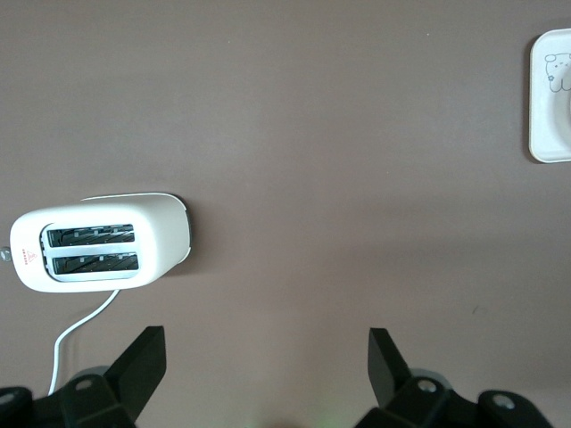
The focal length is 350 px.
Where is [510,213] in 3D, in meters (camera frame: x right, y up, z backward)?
(0.408, 0.008, -0.629)

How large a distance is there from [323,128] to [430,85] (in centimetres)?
20.0

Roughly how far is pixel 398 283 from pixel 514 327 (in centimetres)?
24.4

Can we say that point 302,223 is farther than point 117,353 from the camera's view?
No

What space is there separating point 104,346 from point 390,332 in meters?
0.566

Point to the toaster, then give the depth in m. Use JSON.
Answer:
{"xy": [103, 250], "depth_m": 0.516}

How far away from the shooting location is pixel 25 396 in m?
0.102

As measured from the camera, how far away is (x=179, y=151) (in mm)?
627

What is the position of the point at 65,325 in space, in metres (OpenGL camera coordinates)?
(-0.442, -0.213, -0.680)

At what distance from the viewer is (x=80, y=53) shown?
23.83 inches

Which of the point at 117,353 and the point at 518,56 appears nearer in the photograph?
the point at 518,56

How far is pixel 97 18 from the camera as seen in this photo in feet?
1.956

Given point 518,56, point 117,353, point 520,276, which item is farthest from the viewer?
point 117,353

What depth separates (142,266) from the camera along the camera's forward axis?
1.637 ft

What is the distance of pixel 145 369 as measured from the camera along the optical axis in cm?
13.2

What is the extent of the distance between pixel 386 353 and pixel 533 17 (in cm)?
70.5

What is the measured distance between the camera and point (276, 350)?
2.227ft

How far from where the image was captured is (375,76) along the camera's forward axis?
0.599 meters
